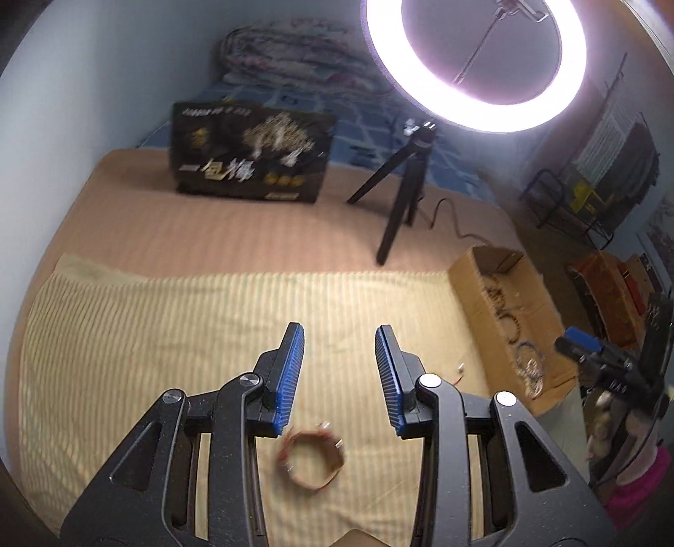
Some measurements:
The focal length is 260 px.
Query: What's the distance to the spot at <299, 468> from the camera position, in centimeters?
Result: 18.6 centimeters.
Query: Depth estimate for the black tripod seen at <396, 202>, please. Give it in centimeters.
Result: 33.7 centimeters.
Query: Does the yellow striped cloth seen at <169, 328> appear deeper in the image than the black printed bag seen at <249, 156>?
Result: No.
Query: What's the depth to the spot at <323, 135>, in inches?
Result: 12.8 inches.
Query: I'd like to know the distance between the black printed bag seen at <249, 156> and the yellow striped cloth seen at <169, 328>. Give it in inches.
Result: 9.8 inches.
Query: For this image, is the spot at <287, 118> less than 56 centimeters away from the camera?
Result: Yes.
